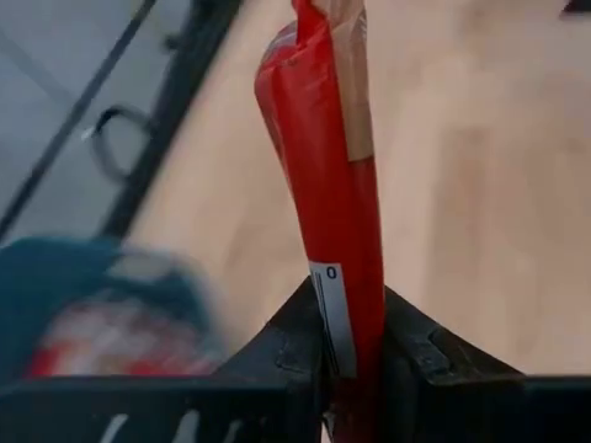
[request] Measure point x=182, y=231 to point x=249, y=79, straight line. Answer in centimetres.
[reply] approx. 22 cm
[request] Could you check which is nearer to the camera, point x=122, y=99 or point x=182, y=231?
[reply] point x=182, y=231
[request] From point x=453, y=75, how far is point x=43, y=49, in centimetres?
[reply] approx. 253 cm
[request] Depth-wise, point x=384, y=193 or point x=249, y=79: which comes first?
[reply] point x=384, y=193
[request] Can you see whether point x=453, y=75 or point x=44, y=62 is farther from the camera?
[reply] point x=44, y=62
